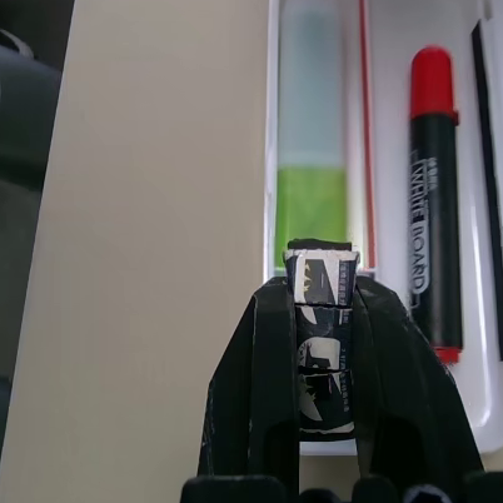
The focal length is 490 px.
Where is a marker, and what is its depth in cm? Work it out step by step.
Pixel: (434, 119)
Opposite edges: (409, 205), (457, 204)
Size in pixels = √((457 - 409)² + (205 - 204)²) = 48 px
Real size ≈ 1.7 cm
Distance from the camera = focal length · real size / size in pixels = 490 · 1.7 / 48 = 17.4 cm
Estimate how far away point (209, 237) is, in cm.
18.7
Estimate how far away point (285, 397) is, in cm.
8.3
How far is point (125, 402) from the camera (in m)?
0.171
